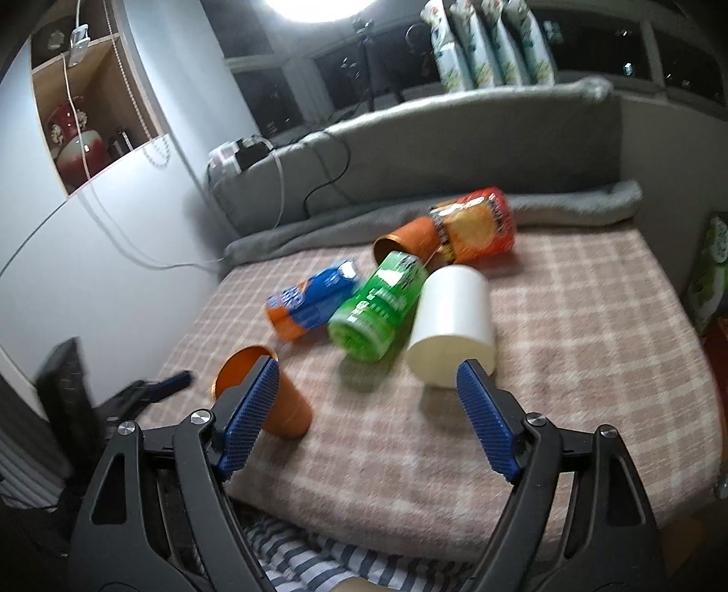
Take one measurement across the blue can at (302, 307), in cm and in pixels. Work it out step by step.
True size ~ 11.8 cm
Edge pixels: (271, 323), (358, 280)
Apparent size = sqrt((358 - 271)**2 + (323 - 280)**2) = 97 px
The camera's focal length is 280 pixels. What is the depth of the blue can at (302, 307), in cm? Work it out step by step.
Distance = focal length * true size / apparent size = 280 * 11.8 / 97 = 34.1 cm
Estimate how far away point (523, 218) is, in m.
0.348
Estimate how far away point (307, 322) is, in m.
0.333
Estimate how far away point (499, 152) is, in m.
0.353
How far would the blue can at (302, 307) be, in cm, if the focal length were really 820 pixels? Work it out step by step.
Distance = focal length * true size / apparent size = 820 * 11.8 / 97 = 99.8 cm
